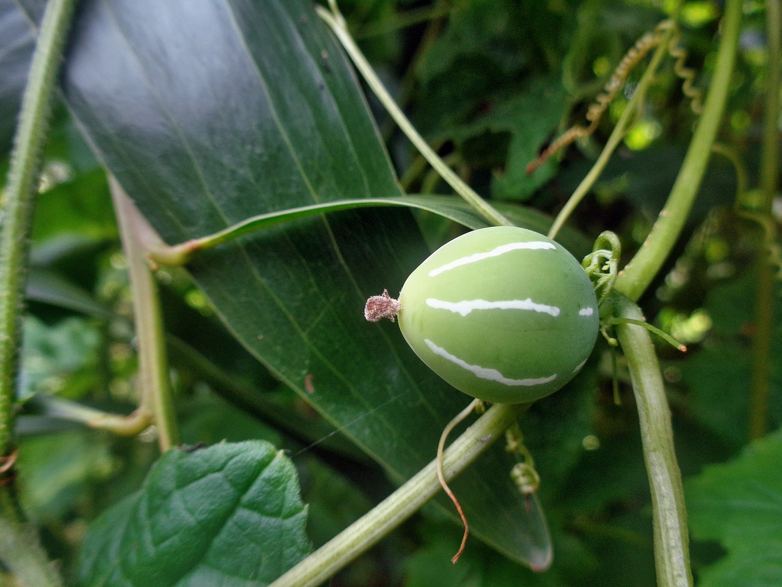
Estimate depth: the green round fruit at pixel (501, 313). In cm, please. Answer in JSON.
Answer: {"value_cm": 7.1}
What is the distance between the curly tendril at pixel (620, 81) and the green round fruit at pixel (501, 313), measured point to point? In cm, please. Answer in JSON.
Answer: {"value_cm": 5.4}
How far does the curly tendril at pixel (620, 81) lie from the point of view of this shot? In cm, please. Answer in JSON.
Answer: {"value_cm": 10.6}
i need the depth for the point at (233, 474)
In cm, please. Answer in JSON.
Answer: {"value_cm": 8.6}
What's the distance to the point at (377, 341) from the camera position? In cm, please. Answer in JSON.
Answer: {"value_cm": 9.8}
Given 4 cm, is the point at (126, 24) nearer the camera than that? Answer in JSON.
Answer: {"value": false}
